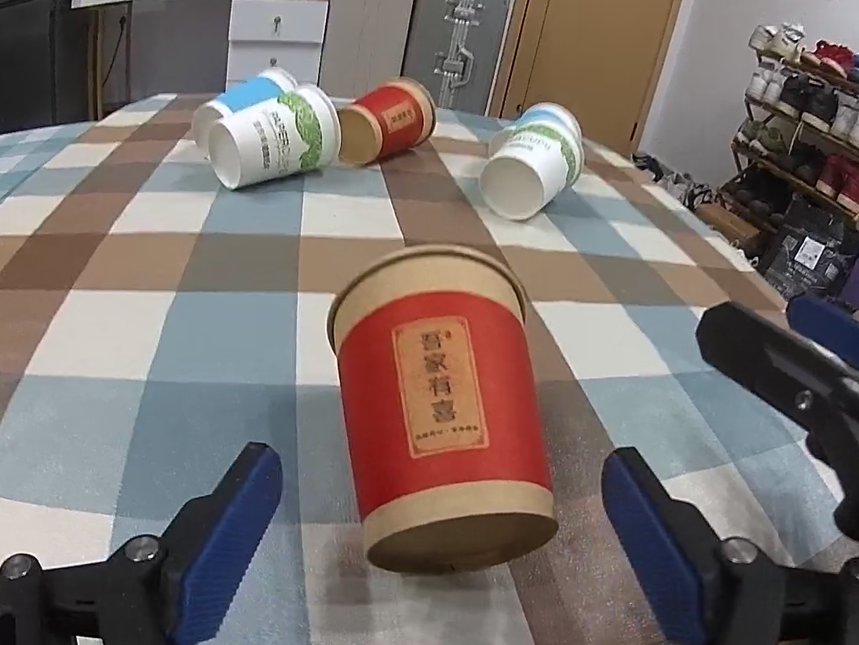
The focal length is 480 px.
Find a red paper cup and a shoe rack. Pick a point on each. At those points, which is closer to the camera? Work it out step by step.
Red paper cup: pixel (437, 388), depth ≈ 12.6 cm
Shoe rack: pixel (747, 165), depth ≈ 177.9 cm
Comparison: 12.6 < 177.9
Answer: red paper cup
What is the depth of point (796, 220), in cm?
133.6
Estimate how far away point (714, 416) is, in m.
0.23
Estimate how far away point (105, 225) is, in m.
0.26
